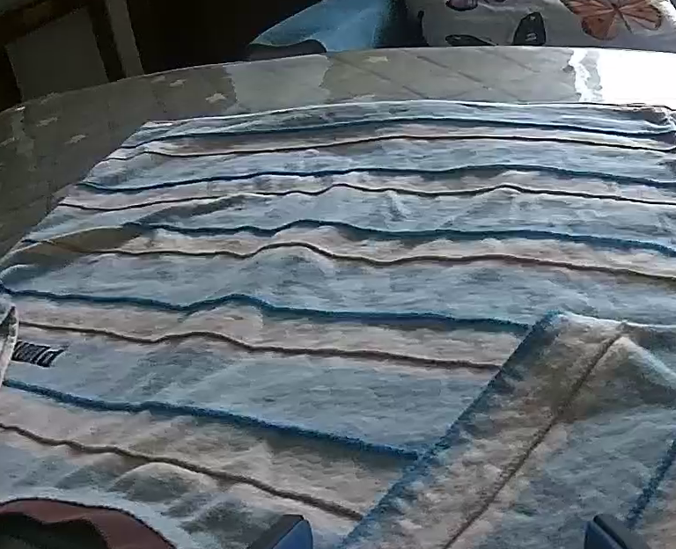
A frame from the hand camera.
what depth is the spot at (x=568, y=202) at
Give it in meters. Roughly 0.297 meters.
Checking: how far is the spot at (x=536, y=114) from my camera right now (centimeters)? 39.3 centimeters, roughly.
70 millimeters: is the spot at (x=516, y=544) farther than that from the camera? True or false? true
